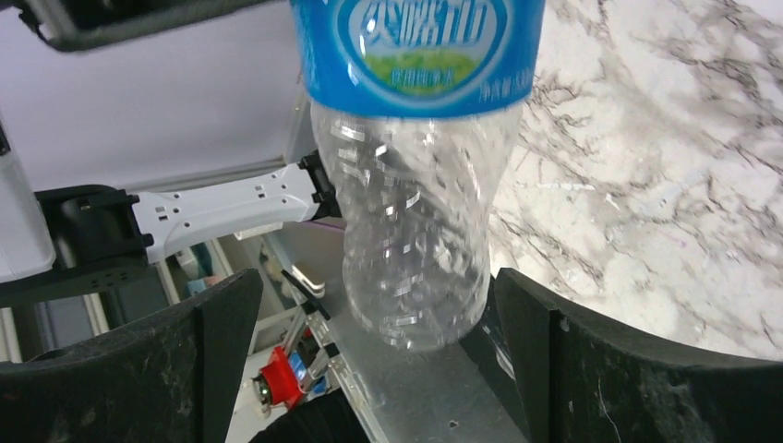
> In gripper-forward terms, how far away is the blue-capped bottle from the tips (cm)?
0.6 centimeters
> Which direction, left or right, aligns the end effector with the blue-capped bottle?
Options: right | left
right
